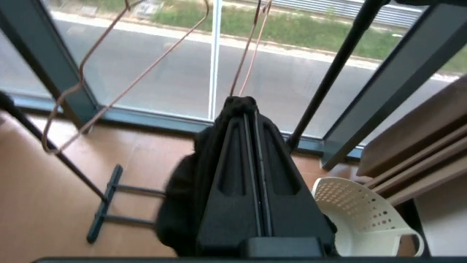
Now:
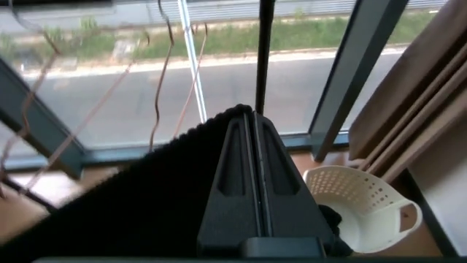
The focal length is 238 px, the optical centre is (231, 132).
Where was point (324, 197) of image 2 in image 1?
[324, 205]
